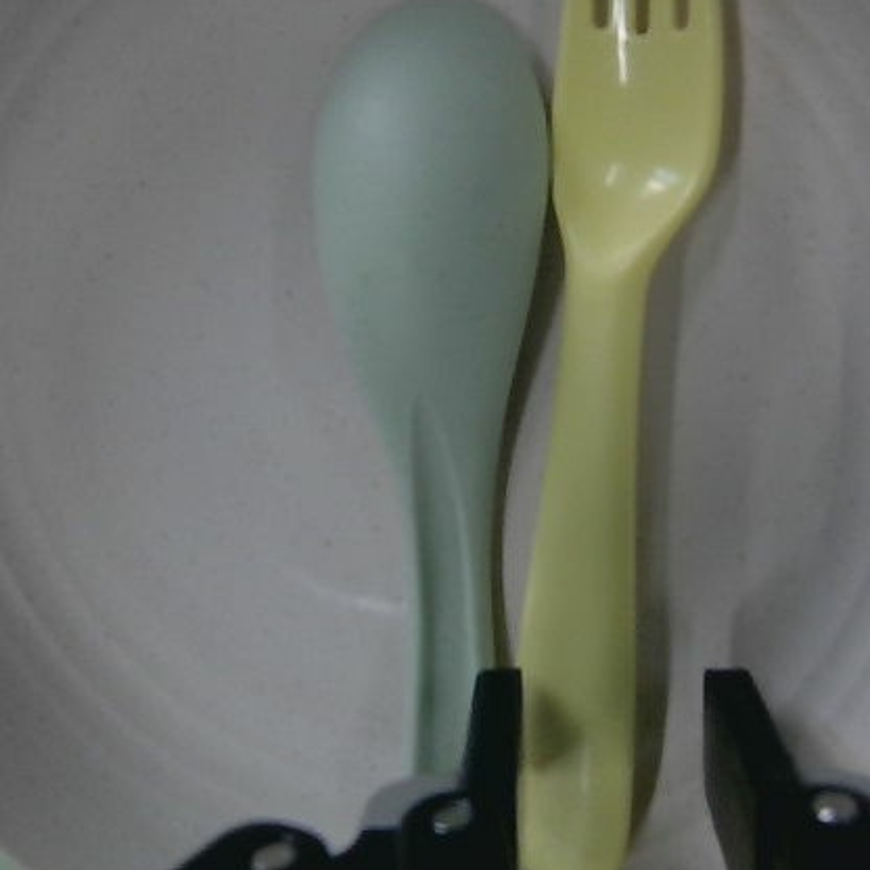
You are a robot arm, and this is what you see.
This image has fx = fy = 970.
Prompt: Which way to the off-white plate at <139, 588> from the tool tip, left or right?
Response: Left

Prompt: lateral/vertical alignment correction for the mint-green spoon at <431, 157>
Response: Left by 2.7 cm, up by 9.1 cm

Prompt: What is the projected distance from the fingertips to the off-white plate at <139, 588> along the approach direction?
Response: 1.5 cm

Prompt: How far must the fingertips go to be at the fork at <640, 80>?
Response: 10.3 cm

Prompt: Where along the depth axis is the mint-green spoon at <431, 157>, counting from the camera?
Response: 13.5 cm

